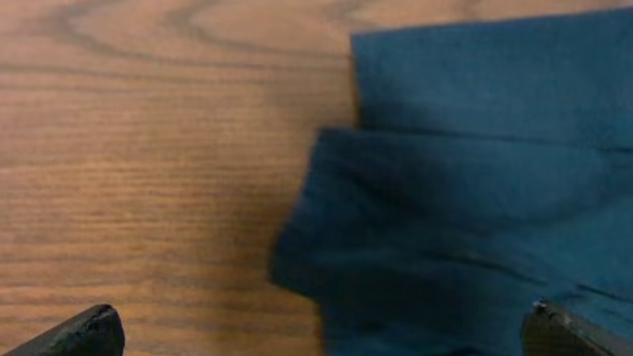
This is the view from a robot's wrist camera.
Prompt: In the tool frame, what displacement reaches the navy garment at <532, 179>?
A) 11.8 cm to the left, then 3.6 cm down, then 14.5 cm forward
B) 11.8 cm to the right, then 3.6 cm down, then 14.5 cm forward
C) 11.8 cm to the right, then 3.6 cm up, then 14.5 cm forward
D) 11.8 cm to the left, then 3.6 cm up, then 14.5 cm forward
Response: B

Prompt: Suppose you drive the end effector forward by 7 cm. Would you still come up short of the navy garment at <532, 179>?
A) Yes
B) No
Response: A

